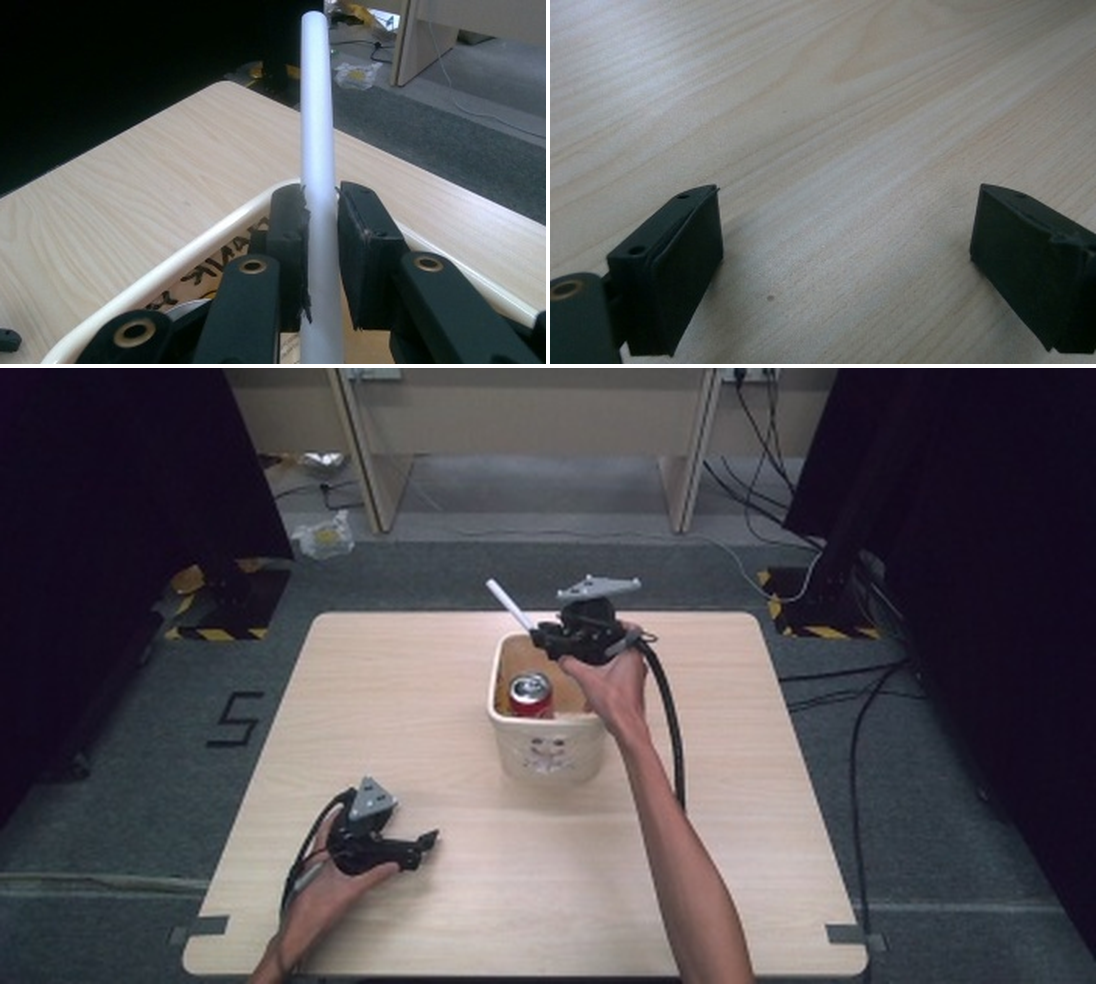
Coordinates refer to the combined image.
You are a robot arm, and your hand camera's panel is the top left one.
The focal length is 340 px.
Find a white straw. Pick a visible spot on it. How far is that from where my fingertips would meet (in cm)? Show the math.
Where the fingertips would meet: at (315, 206), depth ≈ 11.2 cm
White straw: at (318, 117), depth ≈ 11.6 cm
Forward = object depth - fingertip depth = 11.6 - 11.2 = 0.4 cm
Right of the fingertips ≈ 0.1 cm
Down from the fingertips ≈ -3.0 cm
Total distance = √(forward² + right² + down²) = √(0.4² + 0.1² + (-3.0)²) = 3.0 cm
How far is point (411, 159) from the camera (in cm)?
129.1
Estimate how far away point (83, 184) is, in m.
0.404
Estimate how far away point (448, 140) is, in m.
1.345
